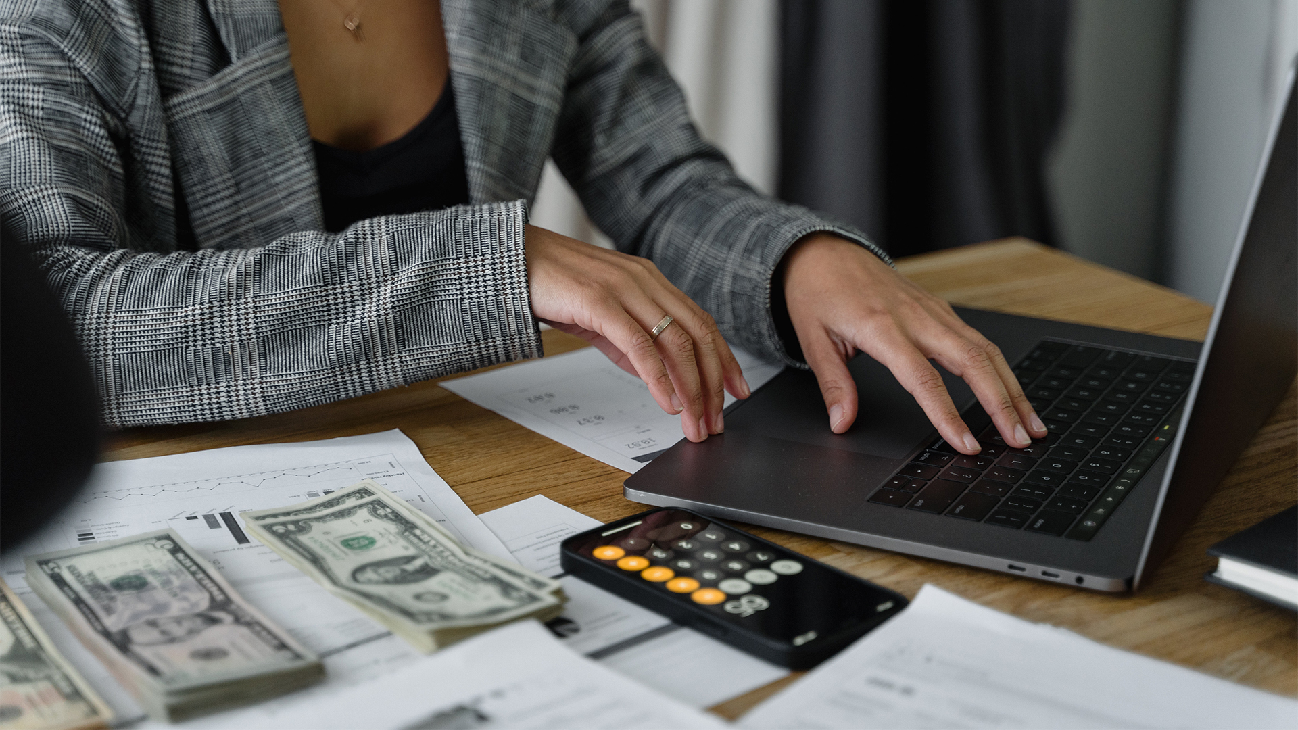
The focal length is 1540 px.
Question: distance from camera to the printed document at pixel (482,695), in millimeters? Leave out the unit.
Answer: 570

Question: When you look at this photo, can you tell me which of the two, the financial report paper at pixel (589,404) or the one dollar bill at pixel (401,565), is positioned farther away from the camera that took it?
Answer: financial report paper

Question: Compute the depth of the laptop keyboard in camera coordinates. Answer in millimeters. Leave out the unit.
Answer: 739

